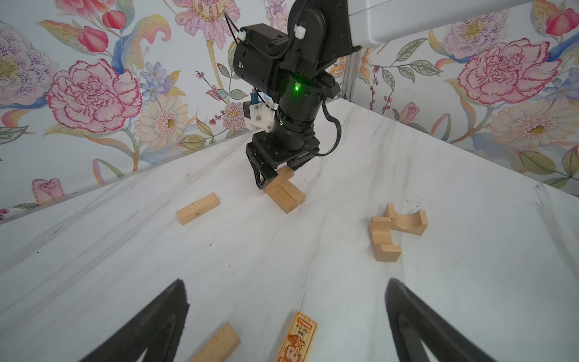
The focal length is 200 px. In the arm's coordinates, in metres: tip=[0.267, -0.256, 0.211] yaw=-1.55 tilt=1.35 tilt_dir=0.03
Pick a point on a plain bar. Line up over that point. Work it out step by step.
Plain bar: pixel (216, 344)
Spot straight below the gripper: below the picture
Offset right in the picture: about -0.084 m
Offset up in the picture: about 0.026 m
Picture right, in the arm's axes = (cos(yaw), sin(yaw)) = (cos(-1.55), sin(-1.55)) = (0.021, -1.000)
Picture up, in the arm's axes = (-sin(yaw), cos(yaw)) = (1.000, 0.021)
Move = offset right * picture right + offset up * picture up = -0.084 * (0.021, -1.000) + 0.026 * (1.000, 0.021) = (0.024, 0.085) m
Goal = tip + move = (0.267, -0.256) + (0.024, 0.085) = (0.291, -0.171) m
Length of the move = sqrt(0.024^2 + 0.085^2) = 0.088 m
Lined up before the move (within 0.02 m)? 0.088 >= 0.02, so no
